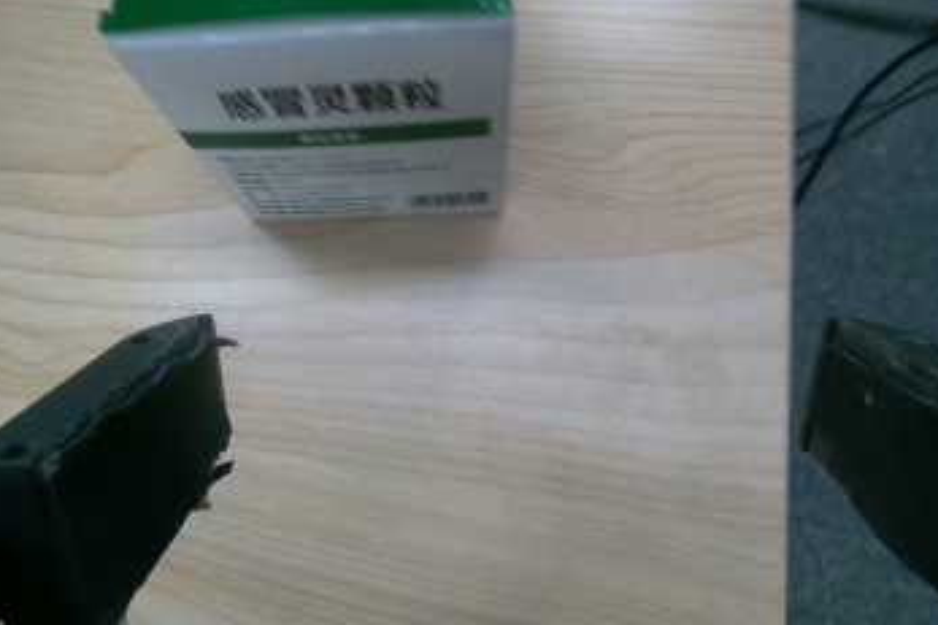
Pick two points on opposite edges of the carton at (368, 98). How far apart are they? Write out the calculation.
Real size ≈ 7.5 cm
Edge pixels: (150, 98), (509, 98)
Size in pixels = 509 - 150 = 359 px
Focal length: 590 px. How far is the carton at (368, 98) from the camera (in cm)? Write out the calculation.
Distance from the camera = focal length · real size / size in pixels = 590 · 7.5 / 359 = 12.3 cm
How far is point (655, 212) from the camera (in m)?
0.172
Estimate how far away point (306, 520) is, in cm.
14.8
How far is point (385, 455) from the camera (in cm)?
15.3
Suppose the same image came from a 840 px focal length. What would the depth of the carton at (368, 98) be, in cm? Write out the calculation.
Distance from the camera = focal length · real size / size in pixels = 840 · 7.5 / 359 = 17.5 cm
